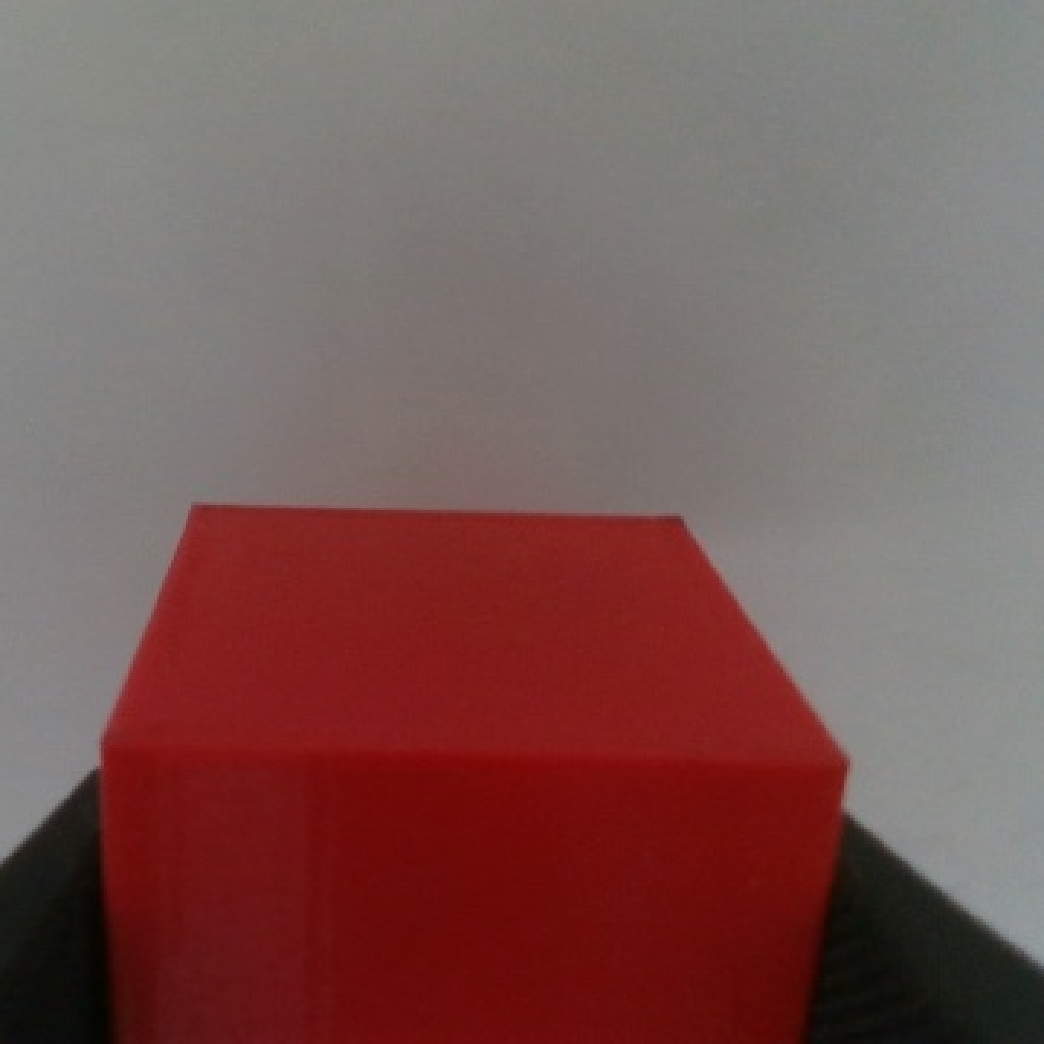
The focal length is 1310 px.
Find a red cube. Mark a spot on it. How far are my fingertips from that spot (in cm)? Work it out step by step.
Where the fingertips would meet: at (442, 871), depth ≈ 11.9 cm
Red cube: at (474, 764), depth ≈ 9.4 cm
Forward = object depth - fingertip depth = 9.4 - 11.9 = -2.5 cm
Right of the fingertips ≈ 0.1 cm
Down from the fingertips ≈ -1.4 cm
Distance = sqrt(forward^2 + right^2 + down^2) = sqrt((-2.5)^2 + 0.1^2 + (-1.4)^2) = 2.9 cm
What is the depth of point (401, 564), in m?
0.127
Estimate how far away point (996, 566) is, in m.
0.174
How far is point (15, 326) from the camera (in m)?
0.164
